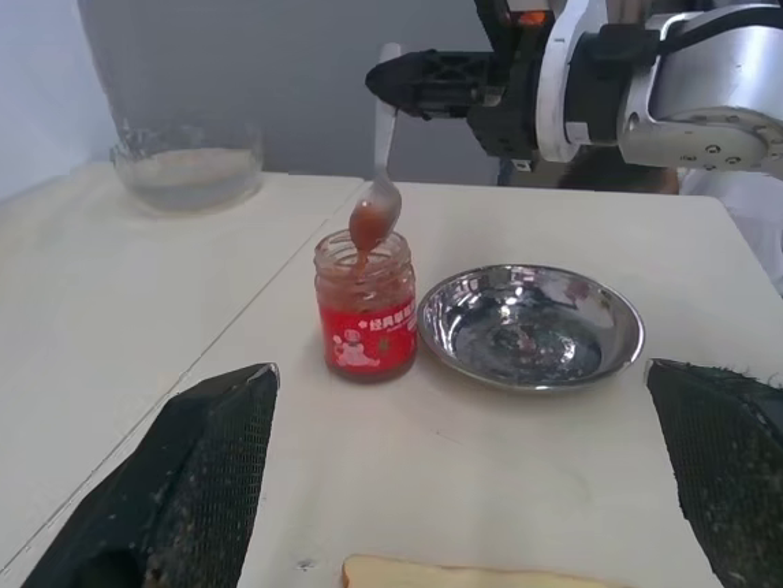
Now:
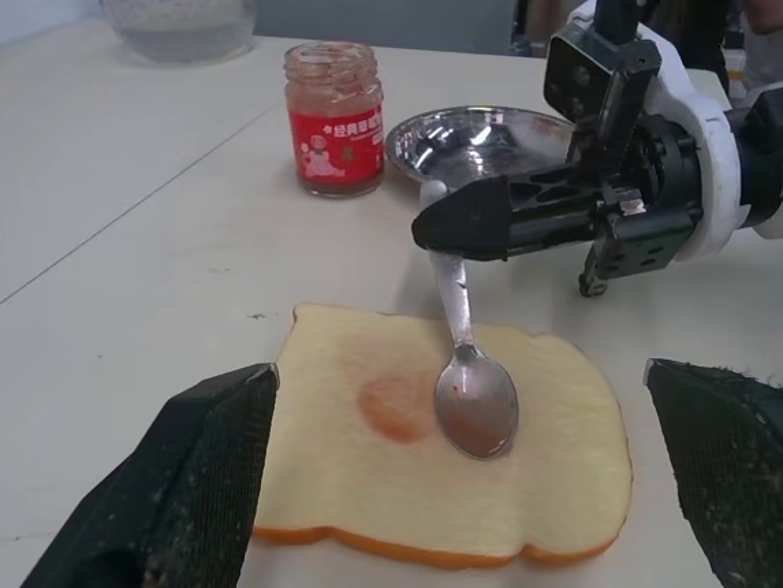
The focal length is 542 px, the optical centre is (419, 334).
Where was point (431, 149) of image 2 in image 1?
[460, 316]
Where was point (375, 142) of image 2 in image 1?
[410, 328]
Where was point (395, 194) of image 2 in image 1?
[429, 373]
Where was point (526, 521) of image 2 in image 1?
out of view
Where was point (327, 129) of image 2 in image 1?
[362, 324]
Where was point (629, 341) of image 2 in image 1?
hidden
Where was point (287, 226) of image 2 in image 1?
[323, 426]
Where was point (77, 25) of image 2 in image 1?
[84, 170]
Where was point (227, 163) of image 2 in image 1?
[249, 341]
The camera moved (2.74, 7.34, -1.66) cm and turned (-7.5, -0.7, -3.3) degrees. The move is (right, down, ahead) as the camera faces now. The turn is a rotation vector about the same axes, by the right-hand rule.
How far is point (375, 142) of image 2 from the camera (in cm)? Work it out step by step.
In image 1: (410, 328)
Lens distortion: small
Corrected for the turn = (410, 328) rotated by (7.5, 0.7, 3.3) degrees = (419, 256)
Parallax in y = 256 - 142 = 114 px
Pixels from centre = 256 - 334 = -78 px
Depth = (focal length * move down - pixels from centre * move ahead) / parallax = (542 * 7.34 - (-78) * (-1.66)) / 114 = (3978.28 - 129.48) / 114 = 3848.8 / 114 = 33.8 cm
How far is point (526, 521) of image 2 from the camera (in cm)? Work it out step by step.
In image 1: out of view, so can't triangulate
Depth by eye: about 16.9 cm
